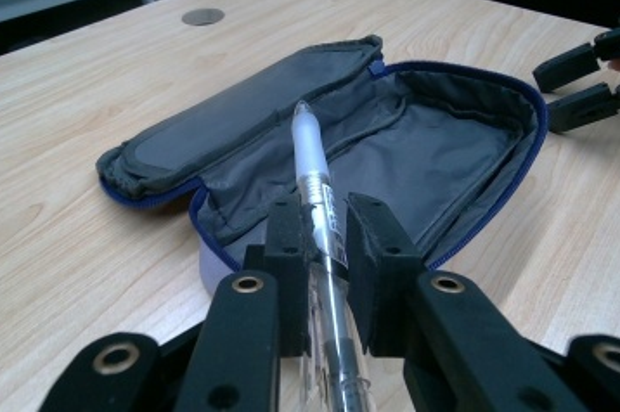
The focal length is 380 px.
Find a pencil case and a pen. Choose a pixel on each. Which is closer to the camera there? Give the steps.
Pencil case: at (433, 127), depth ≈ 26.9 cm
Pen: at (335, 364), depth ≈ 7.7 cm
Depths: 7.7 < 26.9
Closer to the camera: pen
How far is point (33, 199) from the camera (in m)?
0.25
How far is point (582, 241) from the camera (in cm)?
21.3
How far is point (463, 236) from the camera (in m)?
0.16
